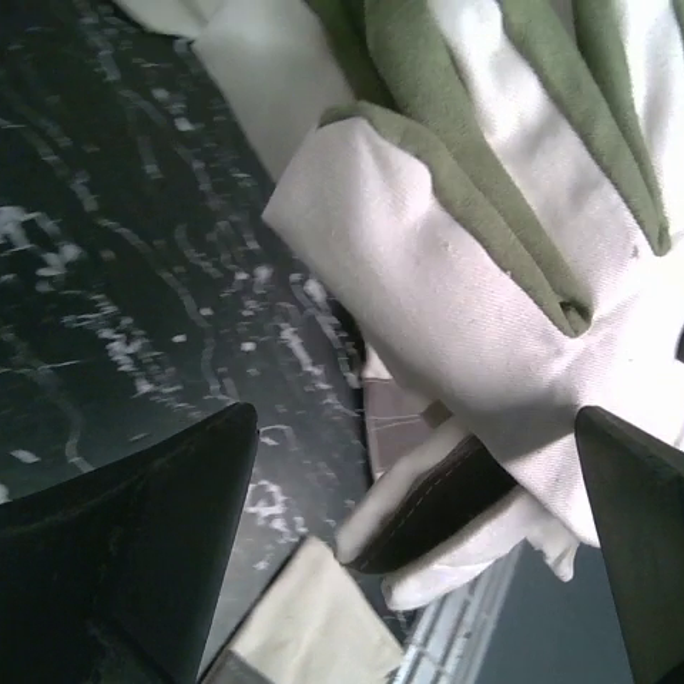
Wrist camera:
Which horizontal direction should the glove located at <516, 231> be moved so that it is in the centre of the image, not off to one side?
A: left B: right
A
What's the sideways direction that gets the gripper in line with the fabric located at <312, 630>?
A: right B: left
B
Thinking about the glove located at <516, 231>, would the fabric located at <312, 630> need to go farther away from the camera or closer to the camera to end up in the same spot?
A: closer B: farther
A
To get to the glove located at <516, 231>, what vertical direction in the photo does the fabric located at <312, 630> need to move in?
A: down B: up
B
